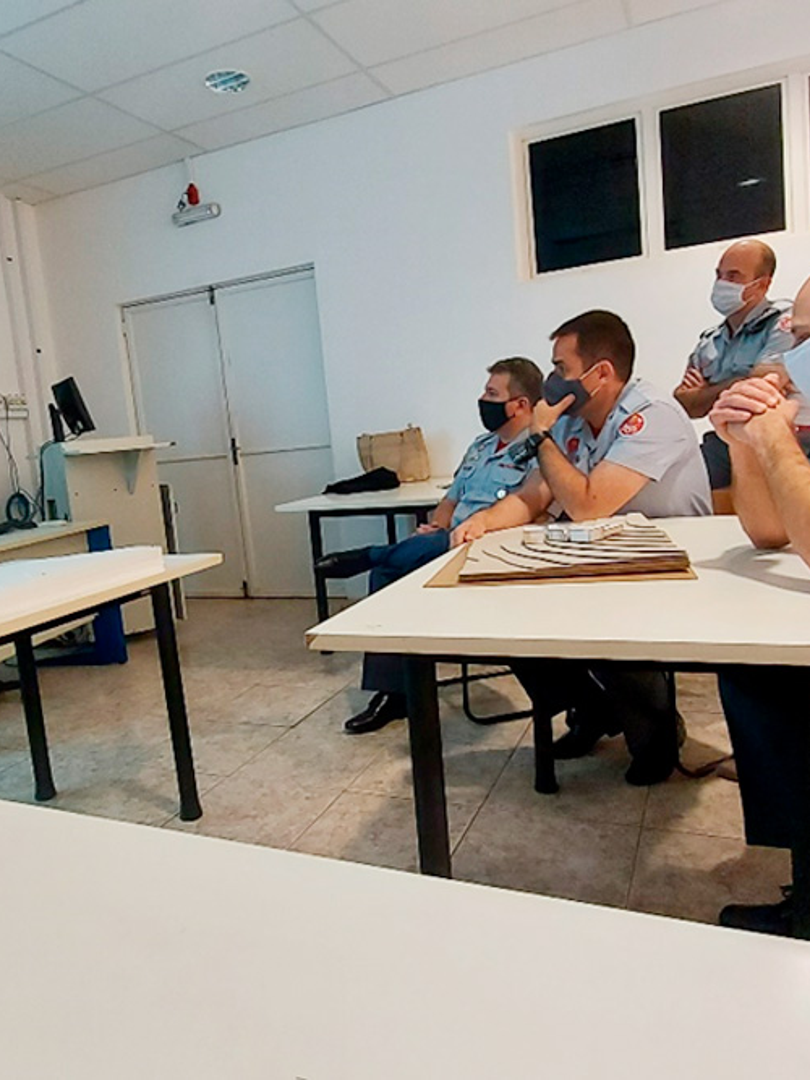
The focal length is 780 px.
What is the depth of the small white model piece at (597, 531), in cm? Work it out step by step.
Opposite edges: (564, 534), (628, 527)
Real span ≈ 13.5 cm
Span in the image = √((628 − 564)² + (534 − 527)²) = 64 px
Depth = focal length × real span ÷ span in the image = 780 × 13.5 ÷ 64 = 164.5 cm
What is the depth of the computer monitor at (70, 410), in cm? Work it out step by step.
Opposite edges: (58, 381), (79, 437)
Real span ≈ 33.2 cm
Span in the image = √((79 − 58)² + (437 − 381)²) = 60 px
Depth = focal length × real span ÷ span in the image = 780 × 33.2 ÷ 60 = 431.6 cm
